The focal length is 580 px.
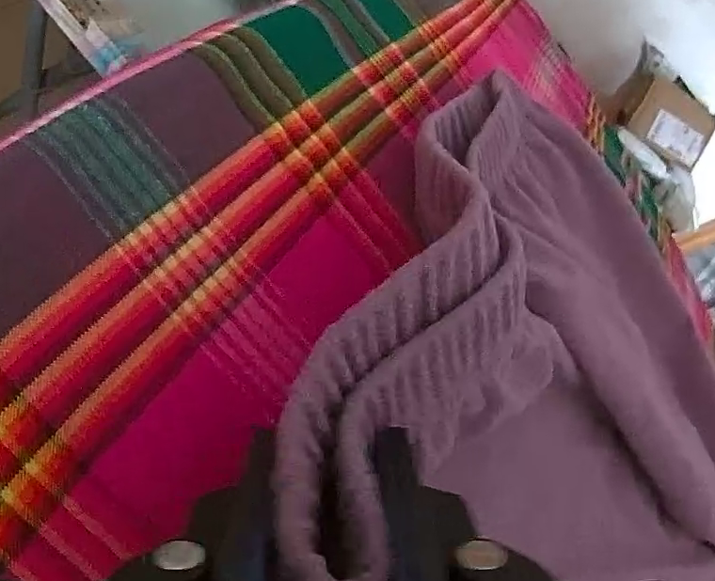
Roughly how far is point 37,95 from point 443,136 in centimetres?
52.3

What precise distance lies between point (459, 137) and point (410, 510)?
17.8 cm

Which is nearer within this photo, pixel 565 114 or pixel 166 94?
pixel 166 94

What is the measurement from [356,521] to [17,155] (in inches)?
4.26

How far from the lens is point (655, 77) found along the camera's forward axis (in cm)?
108.2

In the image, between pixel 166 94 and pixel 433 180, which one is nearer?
pixel 166 94

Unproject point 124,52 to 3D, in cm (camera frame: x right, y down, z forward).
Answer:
(-13.3, -13.8, 29.5)

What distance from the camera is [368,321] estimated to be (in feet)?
0.47

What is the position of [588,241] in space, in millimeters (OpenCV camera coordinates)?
(117, -25, 277)

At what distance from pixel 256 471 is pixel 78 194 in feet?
0.24

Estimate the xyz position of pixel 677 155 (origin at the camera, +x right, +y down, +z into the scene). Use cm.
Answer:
(69.2, -29.0, 109.3)

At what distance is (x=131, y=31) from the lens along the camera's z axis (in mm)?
304

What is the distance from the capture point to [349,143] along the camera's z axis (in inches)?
7.94

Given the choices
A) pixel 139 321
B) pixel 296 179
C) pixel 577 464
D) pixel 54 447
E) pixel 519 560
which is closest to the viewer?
pixel 519 560

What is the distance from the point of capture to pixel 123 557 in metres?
0.10

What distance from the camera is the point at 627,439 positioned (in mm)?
241

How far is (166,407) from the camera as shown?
121mm

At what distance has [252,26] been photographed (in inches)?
7.35

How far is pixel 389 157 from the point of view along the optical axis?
21.6 cm

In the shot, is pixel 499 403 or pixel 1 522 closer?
pixel 1 522

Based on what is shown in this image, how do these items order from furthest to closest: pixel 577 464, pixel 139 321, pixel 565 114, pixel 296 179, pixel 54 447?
pixel 565 114
pixel 577 464
pixel 296 179
pixel 139 321
pixel 54 447

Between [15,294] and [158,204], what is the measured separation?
0.04 meters

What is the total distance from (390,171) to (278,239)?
0.227ft
